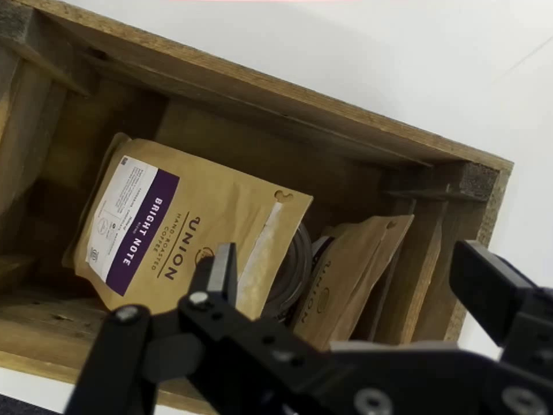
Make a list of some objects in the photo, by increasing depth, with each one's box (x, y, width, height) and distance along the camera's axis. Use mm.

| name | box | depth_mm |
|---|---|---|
| brown coffee bag | [292, 216, 121, 134] | 239 |
| brown coffee bag | [72, 134, 240, 184] | 288 |

